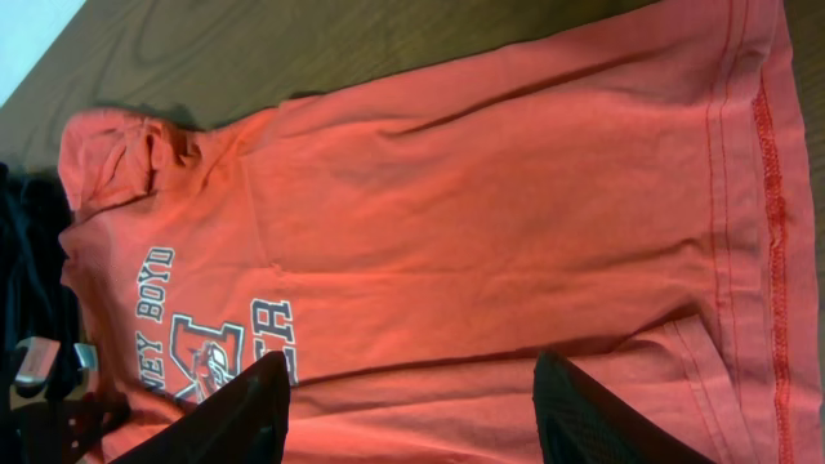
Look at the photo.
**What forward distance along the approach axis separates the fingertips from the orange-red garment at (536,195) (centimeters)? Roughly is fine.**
18

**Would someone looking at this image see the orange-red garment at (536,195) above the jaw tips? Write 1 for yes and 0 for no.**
1

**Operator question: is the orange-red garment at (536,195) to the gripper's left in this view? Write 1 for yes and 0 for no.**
0

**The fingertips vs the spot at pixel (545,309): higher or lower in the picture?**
lower

